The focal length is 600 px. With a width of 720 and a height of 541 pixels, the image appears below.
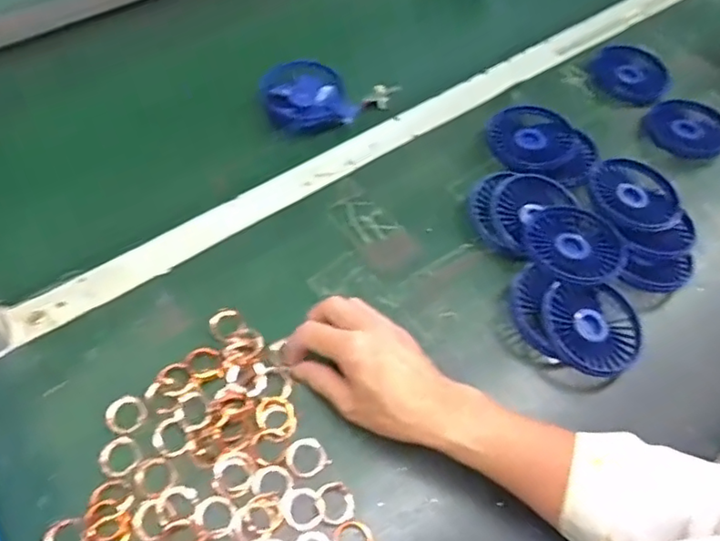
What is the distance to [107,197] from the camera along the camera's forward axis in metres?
0.843

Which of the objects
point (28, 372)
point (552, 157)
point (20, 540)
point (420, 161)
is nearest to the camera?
point (20, 540)

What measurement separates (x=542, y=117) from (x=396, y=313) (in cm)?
27.2

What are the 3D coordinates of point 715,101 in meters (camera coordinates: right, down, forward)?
(0.433, -0.205, 0.736)

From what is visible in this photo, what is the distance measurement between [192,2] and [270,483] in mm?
744

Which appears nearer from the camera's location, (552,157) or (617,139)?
(552,157)

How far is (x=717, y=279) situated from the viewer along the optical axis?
22.15 inches

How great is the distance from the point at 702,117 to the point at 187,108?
644 millimetres

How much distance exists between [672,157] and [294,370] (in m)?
0.468

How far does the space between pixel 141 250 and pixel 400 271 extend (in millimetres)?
233

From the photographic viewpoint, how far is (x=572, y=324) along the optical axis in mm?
507

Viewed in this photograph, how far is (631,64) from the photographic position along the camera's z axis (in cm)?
69.6

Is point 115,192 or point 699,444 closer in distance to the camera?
point 699,444

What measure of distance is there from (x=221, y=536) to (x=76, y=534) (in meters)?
0.099

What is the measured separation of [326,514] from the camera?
42.9cm

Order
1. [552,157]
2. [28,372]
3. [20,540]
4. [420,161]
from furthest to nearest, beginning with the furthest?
[420,161] > [552,157] > [28,372] > [20,540]

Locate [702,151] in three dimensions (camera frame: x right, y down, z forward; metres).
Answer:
(0.362, -0.126, 0.639)

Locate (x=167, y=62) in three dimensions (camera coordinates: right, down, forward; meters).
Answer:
(-0.283, -0.305, 0.877)

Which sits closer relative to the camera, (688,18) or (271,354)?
(271,354)

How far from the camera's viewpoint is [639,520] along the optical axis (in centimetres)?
38.3

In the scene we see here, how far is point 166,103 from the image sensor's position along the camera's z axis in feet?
2.762

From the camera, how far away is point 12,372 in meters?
0.469

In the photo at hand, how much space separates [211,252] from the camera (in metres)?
0.543
